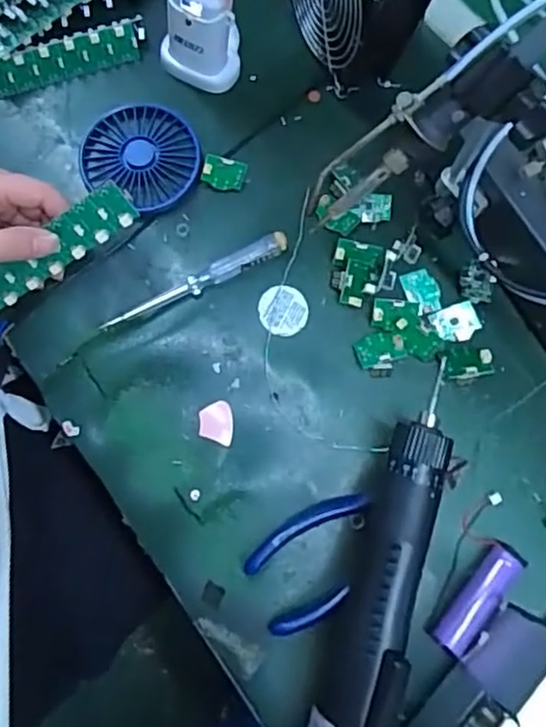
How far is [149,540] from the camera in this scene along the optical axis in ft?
1.43

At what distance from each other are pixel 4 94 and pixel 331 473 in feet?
1.18

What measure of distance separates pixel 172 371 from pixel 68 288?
0.09 metres

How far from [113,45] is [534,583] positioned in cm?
45.9

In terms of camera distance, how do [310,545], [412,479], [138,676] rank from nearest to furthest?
[412,479] < [310,545] < [138,676]

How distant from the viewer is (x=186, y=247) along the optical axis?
456mm

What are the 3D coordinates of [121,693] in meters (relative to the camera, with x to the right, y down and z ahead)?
(-0.243, 0.494, 1.113)

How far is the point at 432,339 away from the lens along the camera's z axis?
18.02 inches

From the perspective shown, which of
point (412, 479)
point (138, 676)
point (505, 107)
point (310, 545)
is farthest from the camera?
point (138, 676)

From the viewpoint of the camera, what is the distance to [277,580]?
1.439 ft

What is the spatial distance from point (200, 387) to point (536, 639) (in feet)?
0.78

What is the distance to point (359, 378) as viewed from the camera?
0.46 metres

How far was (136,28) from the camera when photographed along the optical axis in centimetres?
45.0

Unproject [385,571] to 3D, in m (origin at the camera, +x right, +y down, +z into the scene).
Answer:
(0.059, 0.109, 0.402)

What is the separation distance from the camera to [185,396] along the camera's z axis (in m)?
0.45

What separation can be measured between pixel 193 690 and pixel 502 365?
33.83 inches

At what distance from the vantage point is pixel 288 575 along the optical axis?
0.44 metres

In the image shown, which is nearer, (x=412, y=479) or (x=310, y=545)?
(x=412, y=479)

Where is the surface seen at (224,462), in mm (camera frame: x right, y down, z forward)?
(-33, 60, 441)

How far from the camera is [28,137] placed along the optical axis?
0.45 meters

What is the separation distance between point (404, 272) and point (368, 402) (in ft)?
0.31

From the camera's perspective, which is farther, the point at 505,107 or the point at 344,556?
the point at 344,556

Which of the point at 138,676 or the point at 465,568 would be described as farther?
the point at 138,676
